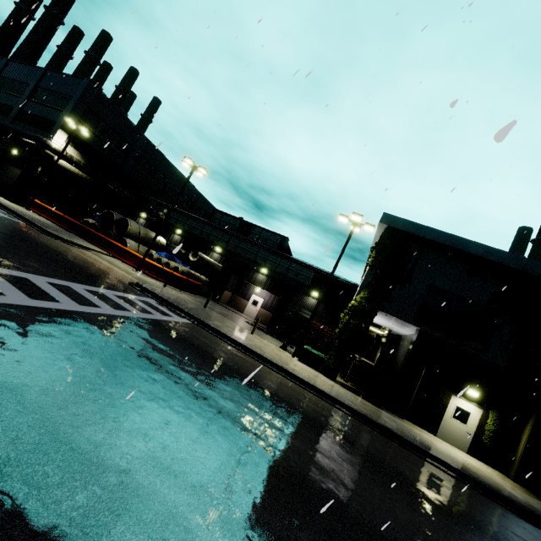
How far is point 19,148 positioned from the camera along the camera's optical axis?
29.3 m

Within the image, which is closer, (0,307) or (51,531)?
(51,531)

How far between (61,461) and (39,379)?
5.89ft

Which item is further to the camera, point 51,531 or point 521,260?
point 521,260

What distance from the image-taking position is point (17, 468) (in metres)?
2.84

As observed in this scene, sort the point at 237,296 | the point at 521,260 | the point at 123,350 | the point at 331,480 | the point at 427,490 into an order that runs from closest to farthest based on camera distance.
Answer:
the point at 331,480 → the point at 123,350 → the point at 427,490 → the point at 521,260 → the point at 237,296

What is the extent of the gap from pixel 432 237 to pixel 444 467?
1136cm

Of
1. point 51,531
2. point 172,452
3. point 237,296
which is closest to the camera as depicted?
point 51,531

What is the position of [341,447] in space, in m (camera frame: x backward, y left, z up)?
(-7.57, -1.97, -4.95)

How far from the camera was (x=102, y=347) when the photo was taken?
6.43 meters

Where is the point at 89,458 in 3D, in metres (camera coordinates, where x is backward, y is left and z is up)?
(-3.37, 2.26, -2.34)

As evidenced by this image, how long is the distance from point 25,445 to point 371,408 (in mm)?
13839

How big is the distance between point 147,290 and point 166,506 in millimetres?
13734

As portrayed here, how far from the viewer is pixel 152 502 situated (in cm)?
321

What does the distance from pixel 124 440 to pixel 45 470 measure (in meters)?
1.07

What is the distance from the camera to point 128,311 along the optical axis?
10.4 m

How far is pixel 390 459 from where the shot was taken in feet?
28.2

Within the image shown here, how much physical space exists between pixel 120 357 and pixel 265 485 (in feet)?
13.9

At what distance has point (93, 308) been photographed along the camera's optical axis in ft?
28.7

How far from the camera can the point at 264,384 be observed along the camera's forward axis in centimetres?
978

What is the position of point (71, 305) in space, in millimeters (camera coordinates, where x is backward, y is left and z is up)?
(-8094, 5956, -1050)

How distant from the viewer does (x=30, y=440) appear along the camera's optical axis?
127 inches

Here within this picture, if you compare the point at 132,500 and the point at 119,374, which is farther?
the point at 119,374
